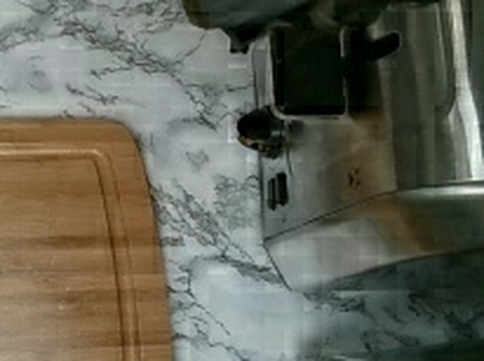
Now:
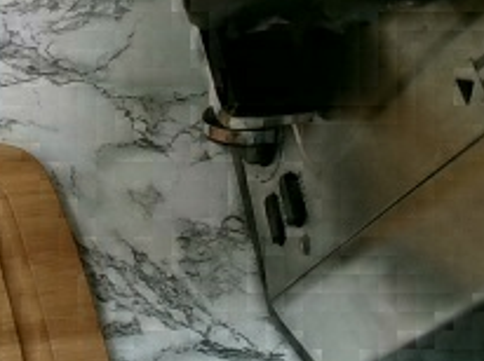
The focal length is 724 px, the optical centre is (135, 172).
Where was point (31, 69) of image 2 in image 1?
[131, 60]
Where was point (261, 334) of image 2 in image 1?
[259, 254]
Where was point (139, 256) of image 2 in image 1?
[188, 197]
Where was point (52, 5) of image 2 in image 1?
[149, 11]
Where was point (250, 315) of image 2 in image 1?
[254, 242]
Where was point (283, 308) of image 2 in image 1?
[269, 247]
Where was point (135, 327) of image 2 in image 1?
[180, 241]
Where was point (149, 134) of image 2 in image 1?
[205, 114]
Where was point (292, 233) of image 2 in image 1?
[278, 207]
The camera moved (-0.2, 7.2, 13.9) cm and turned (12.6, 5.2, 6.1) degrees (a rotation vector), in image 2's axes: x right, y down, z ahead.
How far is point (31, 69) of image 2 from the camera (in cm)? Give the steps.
Same point in image 1: (131, 60)
Lens distortion: small
Corrected for the turn = (131, 60) rotated by (-12.6, -5.2, -6.1) degrees = (62, 224)
Shift in y = 224 - 69 = 155 px
Pixels from centre = 224 - 172 = 52 px
Depth = (focal length * move down - pixels from centre * move ahead) / shift = (724 * 7.2 - 52 * 13.9) / 155 = (5212.8 - 722.8) / 155 = 4490 / 155 = 29.0 cm
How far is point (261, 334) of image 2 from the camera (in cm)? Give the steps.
Same point in image 1: (259, 254)
Lens distortion: small
Corrected for the turn = (259, 254) rotated by (-12.6, -5.2, -6.1) degrees = (213, 409)
Shift in y = 409 - 334 = 75 px
Pixels from centre = 409 - 172 = 237 px
Depth = (focal length * move down - pixels from centre * move ahead) / shift = (724 * 7.2 - 237 * 13.9) / 75 = (5212.8 - 3294.3) / 75 = 1918.5 / 75 = 25.6 cm
